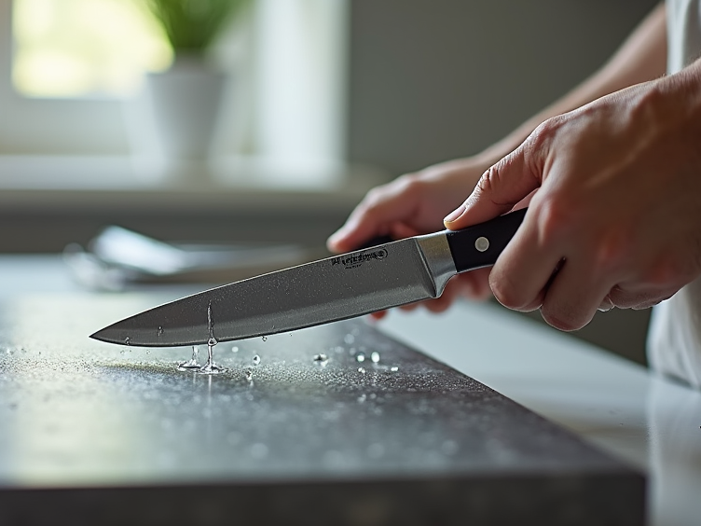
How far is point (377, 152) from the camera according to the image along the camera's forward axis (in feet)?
7.15

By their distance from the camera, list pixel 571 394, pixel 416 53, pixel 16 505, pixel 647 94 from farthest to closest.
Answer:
pixel 416 53 → pixel 571 394 → pixel 647 94 → pixel 16 505

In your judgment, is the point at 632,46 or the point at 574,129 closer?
the point at 574,129

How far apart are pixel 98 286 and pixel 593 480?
0.85 meters

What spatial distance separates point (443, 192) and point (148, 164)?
146cm

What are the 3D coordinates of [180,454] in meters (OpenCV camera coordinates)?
(-0.08, 0.09, 0.50)

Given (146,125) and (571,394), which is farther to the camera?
(146,125)

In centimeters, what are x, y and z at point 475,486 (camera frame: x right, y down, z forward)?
(5, 10, 49)

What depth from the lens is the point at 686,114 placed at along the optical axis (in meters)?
0.57

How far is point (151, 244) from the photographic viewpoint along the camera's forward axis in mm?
1388

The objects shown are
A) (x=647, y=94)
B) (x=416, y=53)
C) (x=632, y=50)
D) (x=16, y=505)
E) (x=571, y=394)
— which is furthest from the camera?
(x=416, y=53)

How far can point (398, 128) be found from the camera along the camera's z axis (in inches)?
85.9

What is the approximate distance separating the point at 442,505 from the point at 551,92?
6.06 feet

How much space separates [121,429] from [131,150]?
2095mm

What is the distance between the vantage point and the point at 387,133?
2.18 m

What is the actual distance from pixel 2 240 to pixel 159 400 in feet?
5.13

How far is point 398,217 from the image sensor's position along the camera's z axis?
3.24ft

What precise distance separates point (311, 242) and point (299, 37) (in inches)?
18.0

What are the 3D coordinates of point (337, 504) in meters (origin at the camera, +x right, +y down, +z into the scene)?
(-0.01, 0.10, 0.48)

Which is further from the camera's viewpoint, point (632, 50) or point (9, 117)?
point (9, 117)

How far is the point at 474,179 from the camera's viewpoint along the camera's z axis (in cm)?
100

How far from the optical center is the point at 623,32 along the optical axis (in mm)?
2256

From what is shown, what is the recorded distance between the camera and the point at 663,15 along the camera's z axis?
1032 millimetres
